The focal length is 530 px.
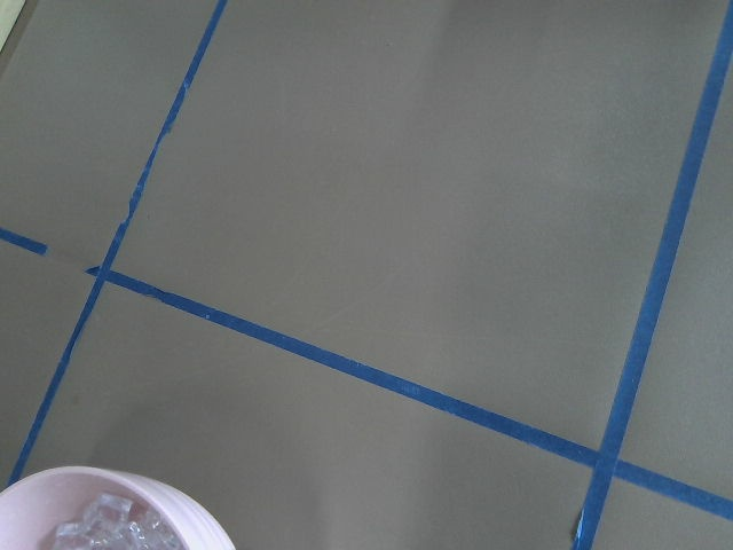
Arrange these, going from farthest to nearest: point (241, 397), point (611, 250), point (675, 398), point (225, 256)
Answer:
point (225, 256), point (241, 397), point (611, 250), point (675, 398)

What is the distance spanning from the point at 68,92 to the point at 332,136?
0.288 m

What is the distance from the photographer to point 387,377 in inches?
13.91

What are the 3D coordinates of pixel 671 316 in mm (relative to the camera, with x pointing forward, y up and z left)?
(312, -26, -179)

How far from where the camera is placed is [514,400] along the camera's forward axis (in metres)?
0.327

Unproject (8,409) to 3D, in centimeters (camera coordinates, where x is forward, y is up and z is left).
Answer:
(44.1, -11.4, 30.0)

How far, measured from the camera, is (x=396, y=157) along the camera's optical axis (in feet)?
1.277

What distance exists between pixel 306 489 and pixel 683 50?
38.1cm

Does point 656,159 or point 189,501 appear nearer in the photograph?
point 189,501

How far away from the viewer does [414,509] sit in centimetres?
32.9

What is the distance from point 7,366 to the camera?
1.482 ft

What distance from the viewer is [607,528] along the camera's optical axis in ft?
0.973

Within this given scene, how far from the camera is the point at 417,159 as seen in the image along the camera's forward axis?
0.384 meters

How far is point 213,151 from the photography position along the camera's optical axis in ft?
1.444

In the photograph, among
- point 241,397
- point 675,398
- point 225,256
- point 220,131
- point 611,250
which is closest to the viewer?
point 675,398

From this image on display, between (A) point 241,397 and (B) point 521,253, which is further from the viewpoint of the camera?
(A) point 241,397

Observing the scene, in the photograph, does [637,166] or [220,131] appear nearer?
[637,166]

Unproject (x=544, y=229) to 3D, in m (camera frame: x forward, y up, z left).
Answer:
(0.346, 0.028, -0.115)

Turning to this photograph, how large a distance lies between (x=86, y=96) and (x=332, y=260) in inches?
12.20

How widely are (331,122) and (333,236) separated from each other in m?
0.094

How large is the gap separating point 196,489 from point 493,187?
29.7cm

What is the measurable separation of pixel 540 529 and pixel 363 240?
215mm

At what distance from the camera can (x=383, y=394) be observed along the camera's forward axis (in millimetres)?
351
